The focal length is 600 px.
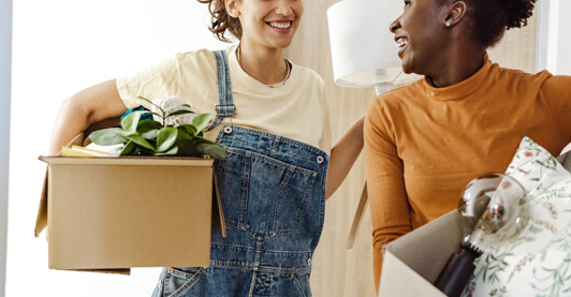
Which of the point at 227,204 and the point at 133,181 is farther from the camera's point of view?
the point at 227,204

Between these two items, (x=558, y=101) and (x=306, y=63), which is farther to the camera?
(x=306, y=63)

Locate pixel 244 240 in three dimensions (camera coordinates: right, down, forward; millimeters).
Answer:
(-82, 185, 1209)

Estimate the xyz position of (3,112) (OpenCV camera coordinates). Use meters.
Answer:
(-0.18, -0.02, 0.39)

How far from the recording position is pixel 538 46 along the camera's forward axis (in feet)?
6.49

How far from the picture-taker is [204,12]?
2045 millimetres

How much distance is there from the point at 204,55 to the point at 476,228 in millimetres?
797

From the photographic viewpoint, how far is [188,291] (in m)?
1.16

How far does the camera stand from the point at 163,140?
96 centimetres

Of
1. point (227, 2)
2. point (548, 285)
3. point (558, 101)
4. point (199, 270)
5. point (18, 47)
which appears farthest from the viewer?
point (18, 47)

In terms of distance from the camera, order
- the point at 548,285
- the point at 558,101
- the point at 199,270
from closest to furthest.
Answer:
the point at 548,285 < the point at 558,101 < the point at 199,270

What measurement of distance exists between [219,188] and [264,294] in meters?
0.23

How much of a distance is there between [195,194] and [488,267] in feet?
1.57

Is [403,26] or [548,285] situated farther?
[403,26]

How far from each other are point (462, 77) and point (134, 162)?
1.81 ft

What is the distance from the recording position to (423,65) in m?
1.01

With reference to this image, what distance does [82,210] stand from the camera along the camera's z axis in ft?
3.05

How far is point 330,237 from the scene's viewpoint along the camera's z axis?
2.19m

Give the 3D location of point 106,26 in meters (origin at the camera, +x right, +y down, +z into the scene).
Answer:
(-0.58, -0.40, 1.99)

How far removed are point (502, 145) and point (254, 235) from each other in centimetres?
54

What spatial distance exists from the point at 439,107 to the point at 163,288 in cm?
64

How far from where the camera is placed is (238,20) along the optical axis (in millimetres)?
1439

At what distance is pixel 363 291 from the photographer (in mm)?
2159
